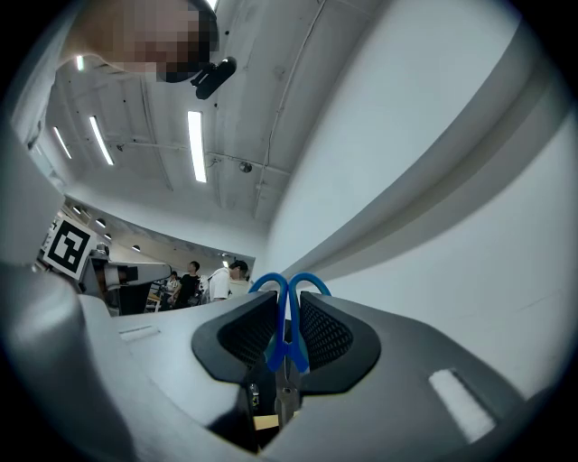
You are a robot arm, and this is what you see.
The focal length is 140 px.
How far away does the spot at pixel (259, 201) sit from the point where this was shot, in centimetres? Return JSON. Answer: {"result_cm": 273.6}
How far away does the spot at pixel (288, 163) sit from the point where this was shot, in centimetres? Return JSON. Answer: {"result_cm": 194.7}
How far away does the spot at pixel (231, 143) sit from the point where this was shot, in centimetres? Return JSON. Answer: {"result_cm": 187.1}
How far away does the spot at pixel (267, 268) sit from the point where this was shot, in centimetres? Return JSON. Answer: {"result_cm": 207.0}
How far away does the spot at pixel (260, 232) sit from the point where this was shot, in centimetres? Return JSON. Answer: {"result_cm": 320.6}
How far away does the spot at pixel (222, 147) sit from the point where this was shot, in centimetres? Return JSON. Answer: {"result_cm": 182.5}
